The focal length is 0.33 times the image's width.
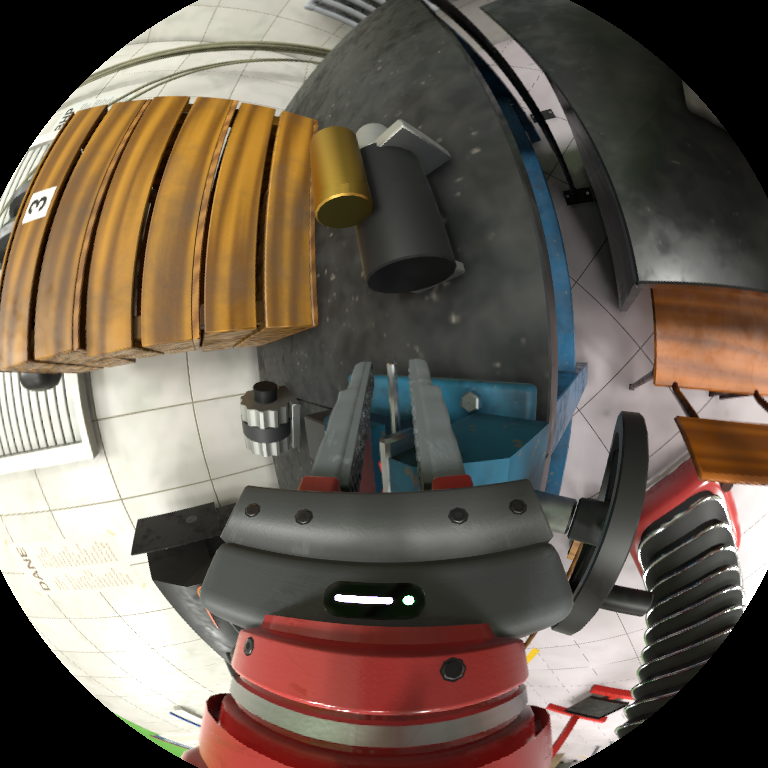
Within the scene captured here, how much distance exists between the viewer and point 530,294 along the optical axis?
171 millimetres

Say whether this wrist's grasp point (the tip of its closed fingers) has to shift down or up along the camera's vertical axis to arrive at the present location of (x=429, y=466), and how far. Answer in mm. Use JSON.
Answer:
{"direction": "down", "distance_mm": 35}

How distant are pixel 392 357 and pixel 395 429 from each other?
0.046 meters

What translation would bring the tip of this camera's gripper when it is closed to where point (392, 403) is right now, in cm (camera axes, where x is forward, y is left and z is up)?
(-0.7, -0.1, -2.0)

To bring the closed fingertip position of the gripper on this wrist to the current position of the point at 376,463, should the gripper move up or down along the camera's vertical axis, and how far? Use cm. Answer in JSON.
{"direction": "down", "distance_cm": 6.8}

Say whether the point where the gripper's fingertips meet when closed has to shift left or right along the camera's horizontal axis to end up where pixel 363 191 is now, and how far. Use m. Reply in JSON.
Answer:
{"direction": "left", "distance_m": 0.020}

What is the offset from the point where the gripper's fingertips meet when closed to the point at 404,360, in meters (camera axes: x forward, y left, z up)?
(0.119, -0.018, 0.018)

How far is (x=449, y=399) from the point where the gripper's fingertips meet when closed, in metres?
0.081

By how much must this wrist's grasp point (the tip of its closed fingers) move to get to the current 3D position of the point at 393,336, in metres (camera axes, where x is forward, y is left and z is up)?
(0.126, -0.006, 0.047)

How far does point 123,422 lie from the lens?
499 mm

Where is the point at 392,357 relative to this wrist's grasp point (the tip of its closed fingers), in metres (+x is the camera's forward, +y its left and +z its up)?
(-0.011, 0.000, 0.008)

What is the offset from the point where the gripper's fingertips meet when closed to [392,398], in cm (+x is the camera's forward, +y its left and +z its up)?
(-0.8, -0.1, -1.7)

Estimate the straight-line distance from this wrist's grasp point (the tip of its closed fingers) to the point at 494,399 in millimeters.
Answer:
88

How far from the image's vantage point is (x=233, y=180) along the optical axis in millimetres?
284

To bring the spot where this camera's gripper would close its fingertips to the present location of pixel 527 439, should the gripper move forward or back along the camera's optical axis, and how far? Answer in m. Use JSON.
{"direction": "back", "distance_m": 0.034}

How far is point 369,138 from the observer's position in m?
0.172

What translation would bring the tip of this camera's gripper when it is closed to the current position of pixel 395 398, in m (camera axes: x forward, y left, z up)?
(-0.008, -0.002, -0.017)

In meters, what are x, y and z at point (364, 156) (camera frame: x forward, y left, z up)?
(0.170, 0.018, 0.208)
